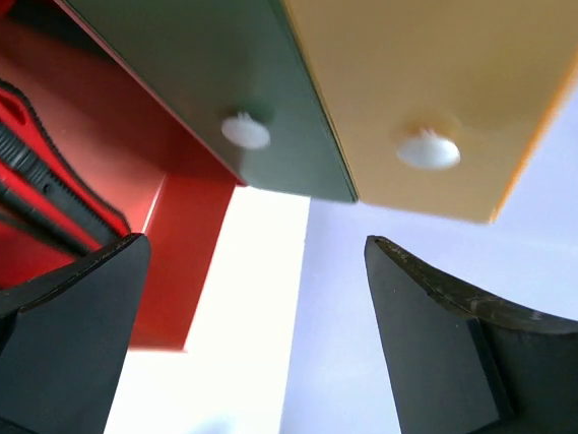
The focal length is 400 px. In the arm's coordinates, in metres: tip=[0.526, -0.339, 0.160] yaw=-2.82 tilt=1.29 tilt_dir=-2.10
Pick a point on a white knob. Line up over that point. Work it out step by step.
White knob: at (247, 133)
Spot straight below the gripper: (40, 217)
Offset right in the image ≈ 0.023 m
Offset up in the image ≈ 0.040 m
Image right, in the arm's axes = (cos(yaw), sin(yaw)) = (cos(-2.82), sin(-2.82)) = (-0.949, -0.316)
Image up, in the arm's axes = (-sin(yaw), cos(yaw)) = (0.316, -0.949)
Move = offset right · image right + offset up · image up = 0.023 · (-0.949, -0.316) + 0.040 · (0.316, -0.949) = (-0.009, -0.045) m
Target = tip + move = (0.526, -0.339) + (-0.009, -0.045) = (0.517, -0.384) m
Distance to move = √((-0.009)² + (-0.045)²) = 0.046 m
Already lined up (within 0.02 m)? 0.046 ≥ 0.02, so no
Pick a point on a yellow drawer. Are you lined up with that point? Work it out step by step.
Yellow drawer: at (461, 45)
Spot straight below the gripper: (40, 217)
Offset right in the image ≈ -0.014 m (measured parallel to the ground, though from here the point appears right of the landing spot)
Offset up in the image ≈ 0.065 m
Image right, in the arm's axes = (cos(yaw), sin(yaw)) = (cos(-2.82), sin(-2.82)) = (-0.949, -0.316)
Image up, in the arm's axes = (-sin(yaw), cos(yaw)) = (0.316, -0.949)
Move = offset right · image right + offset up · image up = -0.014 · (-0.949, -0.316) + 0.065 · (0.316, -0.949) = (0.034, -0.057) m
Target = tip + move = (0.526, -0.339) + (0.034, -0.057) = (0.560, -0.396) m
Distance to move = √(0.034² + (-0.057)²) = 0.066 m
Lined up (within 0.02 m)? 0.066 ≥ 0.02, so no
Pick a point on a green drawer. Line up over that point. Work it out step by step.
Green drawer: at (194, 19)
Spot straight below the gripper: (40, 217)
Offset right in the image ≈ -0.025 m (measured parallel to the ground, though from here the point appears right of the landing spot)
Offset up in the image ≈ 0.075 m
Image right, in the arm's axes = (cos(yaw), sin(yaw)) = (cos(-2.82), sin(-2.82)) = (-0.949, -0.316)
Image up, in the arm's axes = (-sin(yaw), cos(yaw)) = (0.316, -0.949)
Move = offset right · image right + offset up · image up = -0.025 · (-0.949, -0.316) + 0.075 · (0.316, -0.949) = (0.047, -0.063) m
Target = tip + move = (0.526, -0.339) + (0.047, -0.063) = (0.573, -0.402) m
Distance to move = √(0.047² + (-0.063)²) = 0.079 m
Already lined up (within 0.02 m)? 0.079 ≥ 0.02, so no
